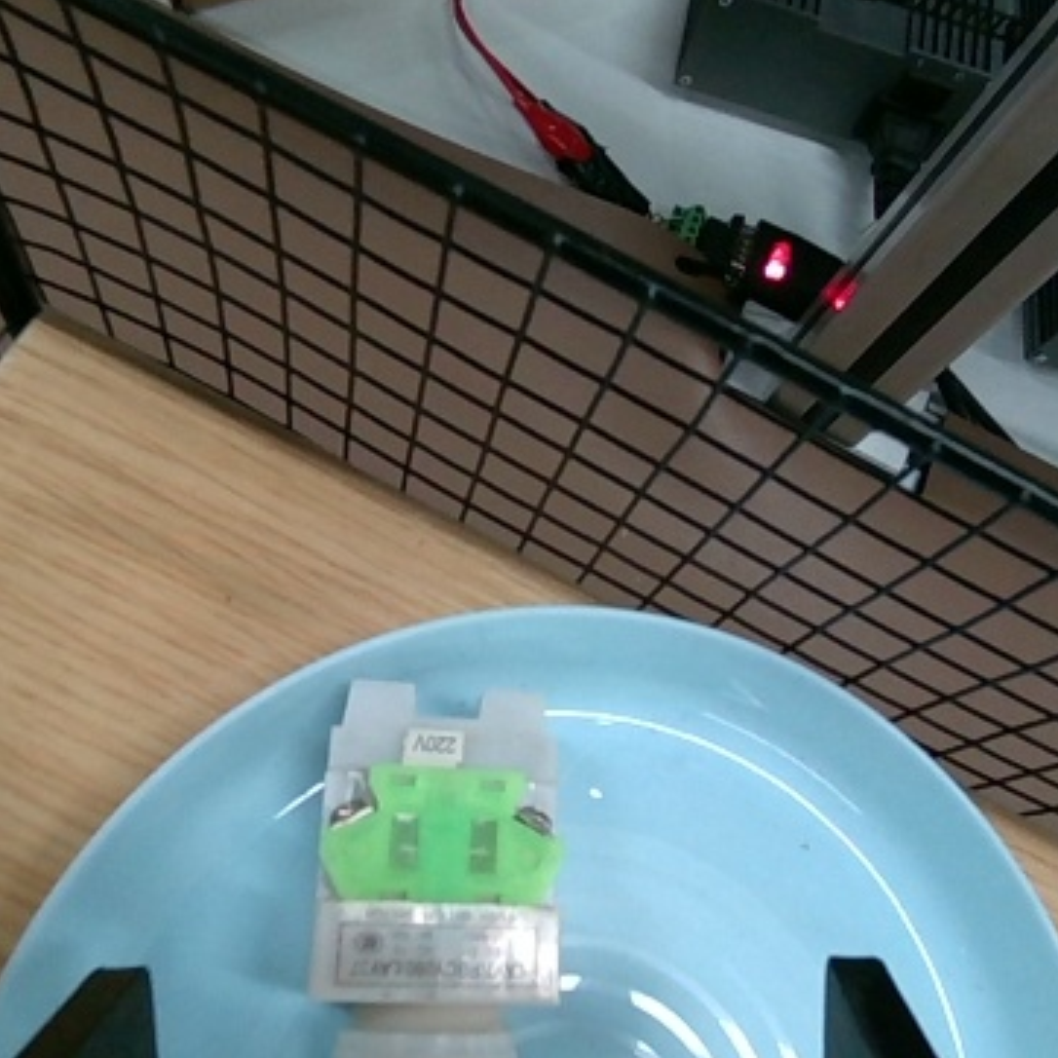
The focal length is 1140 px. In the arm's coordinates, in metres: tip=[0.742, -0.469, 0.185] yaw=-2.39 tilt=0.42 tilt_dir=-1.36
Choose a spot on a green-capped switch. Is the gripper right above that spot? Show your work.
Green-capped switch: pixel (445, 831)
Going straight down, the gripper lands at: (495, 987)
Gap right in the picture ≈ -0.007 m
Gap up in the picture ≈ 0.023 m
Picture right, in the arm's axes = (cos(yaw), sin(yaw)) = (cos(-2.39), sin(-2.39)) = (-0.731, -0.683)
Picture up, in the arm's axes = (-sin(yaw), cos(yaw)) = (0.683, -0.731)
Move = gap right × picture right + gap up × picture up = -0.007 × (-0.731, -0.683) + 0.023 × (0.683, -0.731) = (0.021, -0.012) m
New position = tip + move = (0.742, -0.469) + (0.021, -0.012) = (0.763, -0.481) m
Length of the move = √(0.021² + (-0.012)²) = 0.024 m
Lined up (within 0.02 m)? 0.024 ≥ 0.02, so no
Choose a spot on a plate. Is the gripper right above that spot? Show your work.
Plate: pixel (755, 825)
Going straight down, the gripper lands at: (495, 987)
Gap right in the picture ≈ 0.052 m
Gap up in the picture ≈ 0.024 m
Picture right, in the arm's axes = (cos(yaw), sin(yaw)) = (cos(-2.39), sin(-2.39)) = (-0.731, -0.683)
Picture up, in the arm's axes = (-sin(yaw), cos(yaw)) = (0.683, -0.731)
Move = gap right × picture right + gap up × picture up = 0.052 × (-0.731, -0.683) + 0.024 × (0.683, -0.731) = (-0.022, -0.053) m
New position = tip + move = (0.742, -0.469) + (-0.022, -0.053) = (0.720, -0.522) m
Length of the move = √((-0.022)² + (-0.053)²) = 0.057 m
Lined up (within 0.02 m)? 0.057 ≥ 0.02, so no
